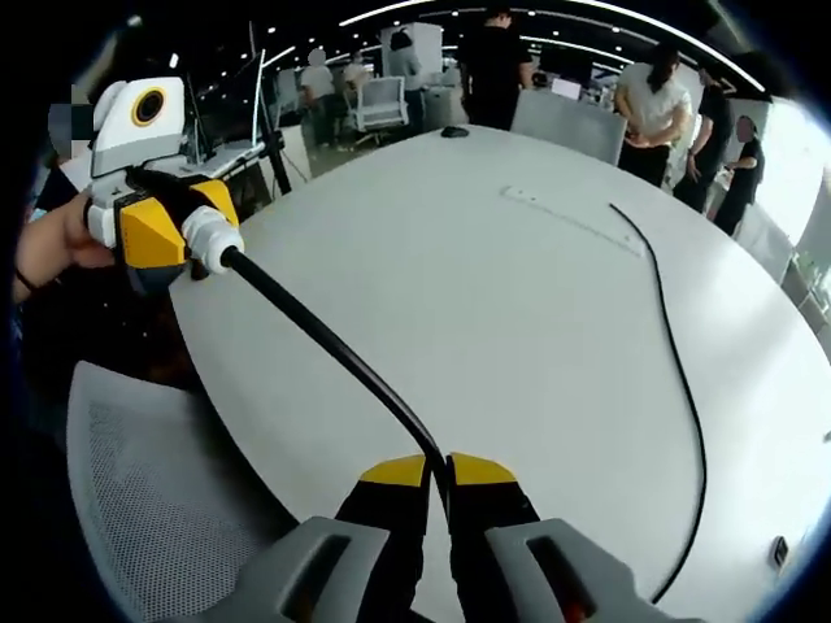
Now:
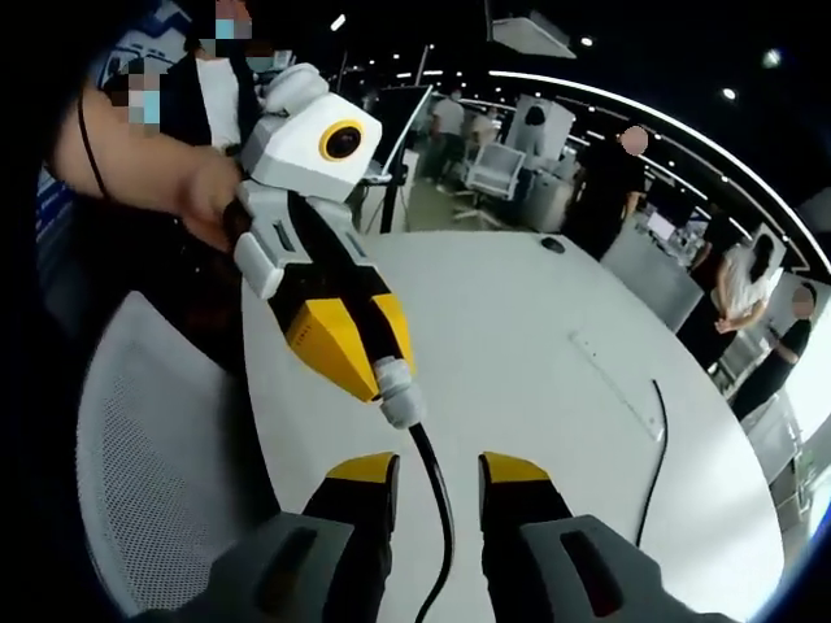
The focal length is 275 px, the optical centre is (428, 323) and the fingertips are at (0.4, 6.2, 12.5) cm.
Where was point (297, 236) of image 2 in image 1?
[130, 188]
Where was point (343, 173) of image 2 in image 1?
[162, 130]
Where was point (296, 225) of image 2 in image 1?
[131, 184]
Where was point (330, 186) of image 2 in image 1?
[155, 145]
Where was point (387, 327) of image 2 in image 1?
[201, 197]
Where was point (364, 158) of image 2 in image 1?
[176, 111]
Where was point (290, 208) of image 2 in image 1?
[127, 178]
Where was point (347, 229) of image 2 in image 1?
[180, 166]
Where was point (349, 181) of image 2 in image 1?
[170, 133]
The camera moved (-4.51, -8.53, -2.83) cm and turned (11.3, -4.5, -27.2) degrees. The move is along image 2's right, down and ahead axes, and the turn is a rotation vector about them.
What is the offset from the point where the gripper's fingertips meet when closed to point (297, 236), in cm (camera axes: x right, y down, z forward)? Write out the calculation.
Match in image 1: (130, 188)
Lens distortion: too large to triangulate
Depth ≈ 13.2 cm
Right of the camera ≈ -7.0 cm
Down from the camera ≈ -4.7 cm
Offset = (right, down, depth) - fingertips = (-7.0, -4.7, 13.2) - (0.4, 6.2, 12.5) = (-7.4, -10.9, 0.7) cm
Would the fingertips close on that exact spot? no
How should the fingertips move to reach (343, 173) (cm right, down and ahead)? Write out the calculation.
Match in image 1: (162, 130)
Lens distortion: too large to triangulate
Depth ≈ 14.3 cm
Right of the camera ≈ -5.1 cm
Down from the camera ≈ -9.1 cm
Offset = (right, down, depth) - fingertips = (-5.1, -9.1, 14.3) - (0.4, 6.2, 12.5) = (-5.5, -15.3, 1.8) cm
Would the fingertips close on that exact spot? no
